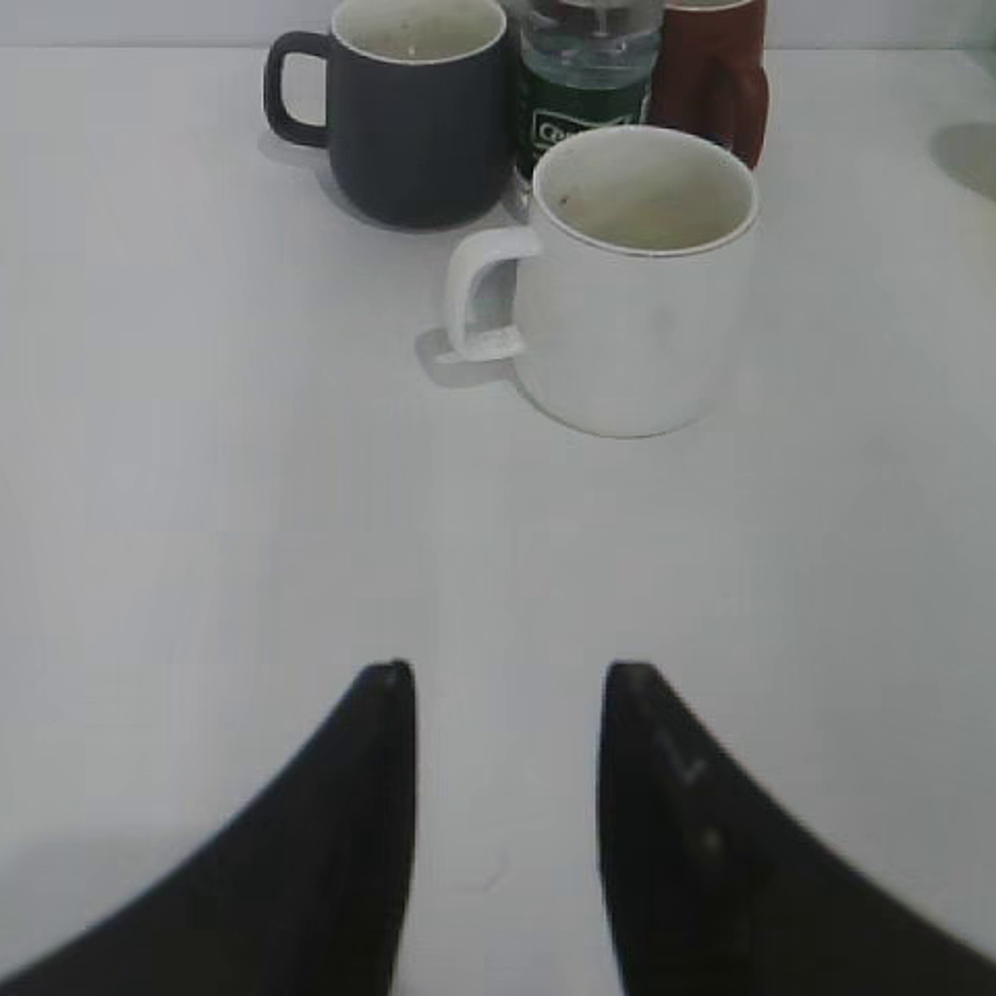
> Measuring each object's horizontal distance from the right edge of the image, which is farther, the handle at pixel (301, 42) or the white cup?
The handle
> Suppose something hits the white cup on the side opposite the handle. Does the white cup move left or right in the image?
Left
> A graduated filter darkens the photo progressively toward its top edge. Which of the handle or the white cup gets darkened more?
The handle
